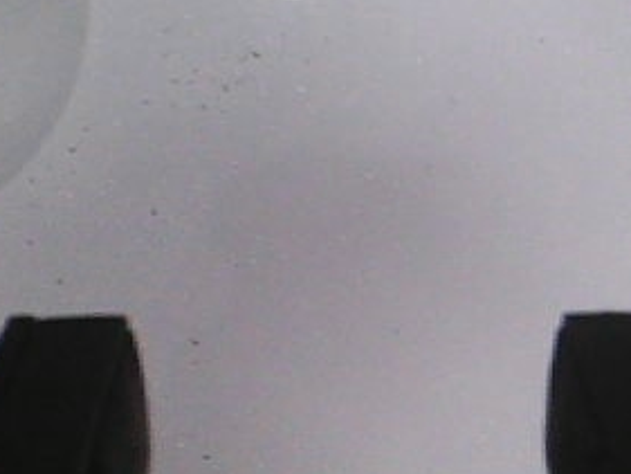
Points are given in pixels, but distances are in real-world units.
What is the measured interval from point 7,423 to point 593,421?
0.163 feet

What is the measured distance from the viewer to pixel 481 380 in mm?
304

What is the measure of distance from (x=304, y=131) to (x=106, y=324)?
20.4 cm

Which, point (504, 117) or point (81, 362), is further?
point (504, 117)

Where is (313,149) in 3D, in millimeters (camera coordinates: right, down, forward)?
(-1, -24, 309)

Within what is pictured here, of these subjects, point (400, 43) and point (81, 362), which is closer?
point (81, 362)

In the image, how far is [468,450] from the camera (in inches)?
11.85

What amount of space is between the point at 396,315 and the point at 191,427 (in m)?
0.061

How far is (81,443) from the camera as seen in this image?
94 millimetres

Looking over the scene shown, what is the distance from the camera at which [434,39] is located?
31.6 cm

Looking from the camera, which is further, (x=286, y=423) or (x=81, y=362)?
(x=286, y=423)

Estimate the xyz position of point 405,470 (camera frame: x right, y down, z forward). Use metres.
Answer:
(0.023, 0.060, 0.299)

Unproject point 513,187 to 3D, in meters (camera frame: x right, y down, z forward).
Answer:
(0.056, -0.014, 0.311)

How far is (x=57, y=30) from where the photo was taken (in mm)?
308

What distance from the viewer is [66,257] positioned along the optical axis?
0.986 ft

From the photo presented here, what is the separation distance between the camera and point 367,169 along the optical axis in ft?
1.015

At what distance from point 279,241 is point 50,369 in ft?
0.665

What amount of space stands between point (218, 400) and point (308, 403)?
0.078 feet

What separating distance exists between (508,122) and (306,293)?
75mm

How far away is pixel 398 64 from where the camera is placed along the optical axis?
314 mm

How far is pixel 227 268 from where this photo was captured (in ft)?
0.994
